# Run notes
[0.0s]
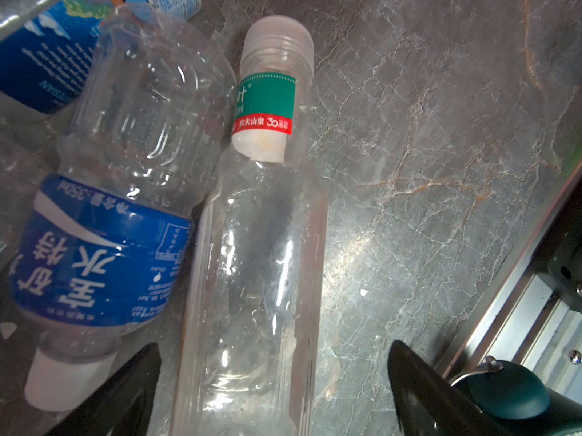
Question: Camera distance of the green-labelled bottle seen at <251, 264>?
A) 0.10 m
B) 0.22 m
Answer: A)

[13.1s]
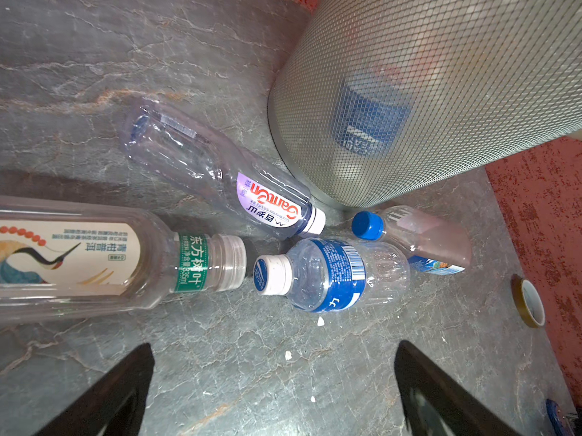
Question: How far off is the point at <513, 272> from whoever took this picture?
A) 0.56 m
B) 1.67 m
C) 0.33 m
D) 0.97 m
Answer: A)

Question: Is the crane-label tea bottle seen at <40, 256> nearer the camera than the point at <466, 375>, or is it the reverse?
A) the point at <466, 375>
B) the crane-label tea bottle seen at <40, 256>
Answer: B)

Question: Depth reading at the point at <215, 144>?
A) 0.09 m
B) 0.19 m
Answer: B)

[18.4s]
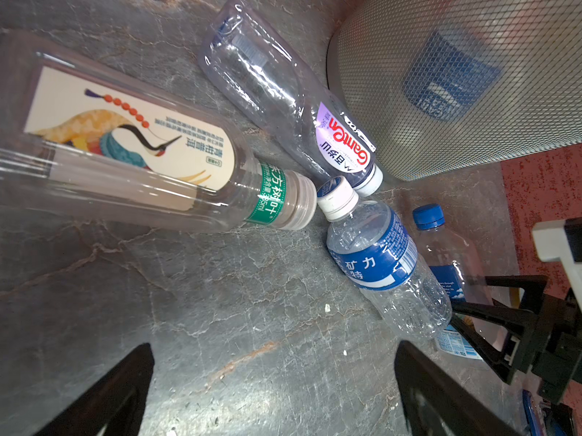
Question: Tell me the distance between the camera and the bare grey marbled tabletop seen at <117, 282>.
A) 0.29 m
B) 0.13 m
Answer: B)

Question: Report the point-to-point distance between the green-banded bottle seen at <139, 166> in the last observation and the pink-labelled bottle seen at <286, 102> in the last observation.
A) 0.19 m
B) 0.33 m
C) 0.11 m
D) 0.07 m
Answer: C)

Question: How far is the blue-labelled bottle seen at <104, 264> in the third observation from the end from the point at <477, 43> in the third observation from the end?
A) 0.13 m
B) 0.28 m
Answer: B)

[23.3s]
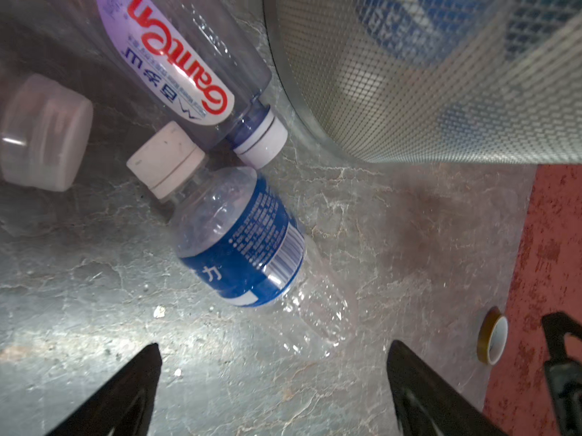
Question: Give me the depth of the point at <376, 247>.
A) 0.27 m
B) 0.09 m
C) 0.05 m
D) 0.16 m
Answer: A)

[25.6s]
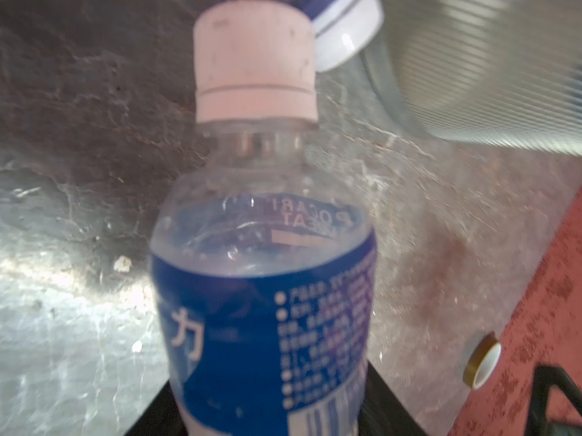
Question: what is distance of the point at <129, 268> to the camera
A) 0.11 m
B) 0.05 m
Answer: A)

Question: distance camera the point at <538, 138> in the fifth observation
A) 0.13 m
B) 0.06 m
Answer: A)

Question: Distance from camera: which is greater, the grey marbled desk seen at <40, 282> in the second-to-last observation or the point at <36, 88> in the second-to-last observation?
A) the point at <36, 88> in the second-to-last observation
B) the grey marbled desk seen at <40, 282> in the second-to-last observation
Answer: B)

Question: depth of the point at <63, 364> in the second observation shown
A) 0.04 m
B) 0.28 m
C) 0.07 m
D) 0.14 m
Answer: D)

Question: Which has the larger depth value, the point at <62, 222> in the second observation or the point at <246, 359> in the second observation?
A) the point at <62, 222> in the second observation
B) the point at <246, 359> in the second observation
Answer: B)

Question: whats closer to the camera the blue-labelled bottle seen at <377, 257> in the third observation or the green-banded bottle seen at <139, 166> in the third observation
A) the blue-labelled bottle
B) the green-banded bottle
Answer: B)

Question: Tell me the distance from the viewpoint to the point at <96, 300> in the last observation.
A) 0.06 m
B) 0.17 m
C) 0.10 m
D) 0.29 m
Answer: C)

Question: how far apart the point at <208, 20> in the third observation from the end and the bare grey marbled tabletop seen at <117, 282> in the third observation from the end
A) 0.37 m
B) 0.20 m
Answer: B)

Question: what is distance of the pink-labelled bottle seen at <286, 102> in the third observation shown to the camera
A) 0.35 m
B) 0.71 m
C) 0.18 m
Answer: C)

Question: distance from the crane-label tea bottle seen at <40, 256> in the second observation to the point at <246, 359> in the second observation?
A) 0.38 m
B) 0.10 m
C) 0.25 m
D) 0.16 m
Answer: D)

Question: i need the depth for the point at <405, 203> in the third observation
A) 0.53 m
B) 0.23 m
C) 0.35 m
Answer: C)

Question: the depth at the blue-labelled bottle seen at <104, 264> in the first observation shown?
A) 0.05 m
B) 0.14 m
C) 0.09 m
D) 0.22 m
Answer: C)

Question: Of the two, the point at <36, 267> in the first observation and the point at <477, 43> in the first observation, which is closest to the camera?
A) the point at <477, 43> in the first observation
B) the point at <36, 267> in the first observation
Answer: B)

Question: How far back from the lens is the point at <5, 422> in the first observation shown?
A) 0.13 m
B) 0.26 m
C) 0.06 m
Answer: A)

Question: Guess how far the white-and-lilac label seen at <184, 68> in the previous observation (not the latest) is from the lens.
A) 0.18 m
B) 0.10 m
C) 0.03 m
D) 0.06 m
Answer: B)

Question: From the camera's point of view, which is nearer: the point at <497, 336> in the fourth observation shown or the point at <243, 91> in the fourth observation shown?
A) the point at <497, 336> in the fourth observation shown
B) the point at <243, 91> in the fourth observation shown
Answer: B)

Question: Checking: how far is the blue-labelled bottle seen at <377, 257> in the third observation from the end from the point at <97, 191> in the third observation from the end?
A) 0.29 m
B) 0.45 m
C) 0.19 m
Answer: C)

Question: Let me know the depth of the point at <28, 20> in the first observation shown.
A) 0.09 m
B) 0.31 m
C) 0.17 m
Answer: A)

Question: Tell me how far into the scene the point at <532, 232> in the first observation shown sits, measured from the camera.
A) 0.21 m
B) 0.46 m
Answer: A)

